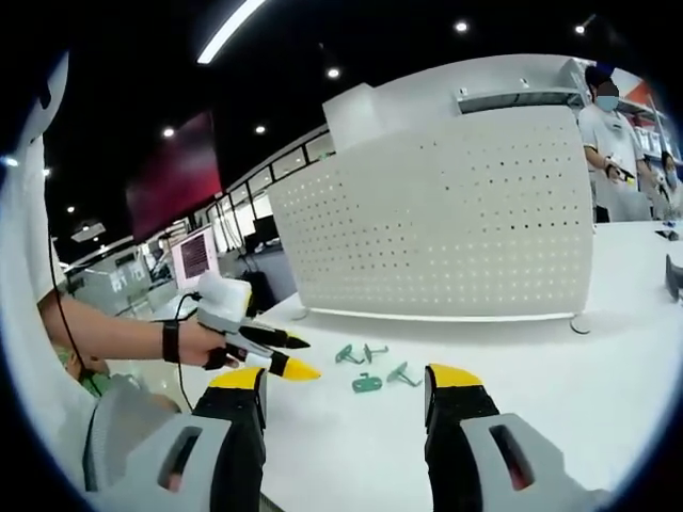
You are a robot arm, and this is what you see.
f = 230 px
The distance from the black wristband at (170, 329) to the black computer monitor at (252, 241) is 287.7 centimetres.
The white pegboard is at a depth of 30.7 centimetres.
